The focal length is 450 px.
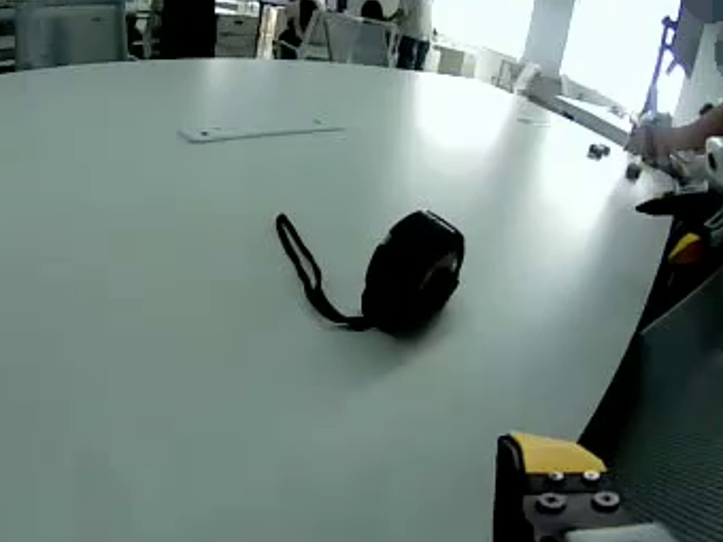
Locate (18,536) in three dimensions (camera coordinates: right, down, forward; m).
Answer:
(-0.156, 0.139, 0.144)

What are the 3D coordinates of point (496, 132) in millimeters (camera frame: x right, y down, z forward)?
(372, -354, 1123)

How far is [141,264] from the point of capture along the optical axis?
34.1cm

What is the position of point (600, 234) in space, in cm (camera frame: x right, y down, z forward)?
(42.0, -5.3, 70.0)

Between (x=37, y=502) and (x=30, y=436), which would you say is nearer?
(x=37, y=502)

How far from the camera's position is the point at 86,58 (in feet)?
4.216

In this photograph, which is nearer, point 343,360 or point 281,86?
point 343,360

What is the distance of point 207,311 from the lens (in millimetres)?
321

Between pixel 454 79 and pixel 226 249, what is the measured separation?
186.2 centimetres

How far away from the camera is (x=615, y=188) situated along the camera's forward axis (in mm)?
1037

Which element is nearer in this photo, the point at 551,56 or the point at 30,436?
the point at 30,436

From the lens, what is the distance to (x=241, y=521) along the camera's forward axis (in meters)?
0.202

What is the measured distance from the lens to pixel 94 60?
1312mm

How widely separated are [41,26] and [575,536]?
5.950ft

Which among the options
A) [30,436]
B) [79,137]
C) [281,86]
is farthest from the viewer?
[281,86]

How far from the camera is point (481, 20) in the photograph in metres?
5.357

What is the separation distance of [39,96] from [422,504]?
86.5cm

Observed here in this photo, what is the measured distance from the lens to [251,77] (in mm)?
1006

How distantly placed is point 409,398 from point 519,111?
1.588m

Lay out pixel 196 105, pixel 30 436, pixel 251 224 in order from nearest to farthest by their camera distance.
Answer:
pixel 30 436, pixel 251 224, pixel 196 105

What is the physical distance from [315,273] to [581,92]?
5706mm

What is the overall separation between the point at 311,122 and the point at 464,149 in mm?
321

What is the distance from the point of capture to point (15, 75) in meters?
0.713
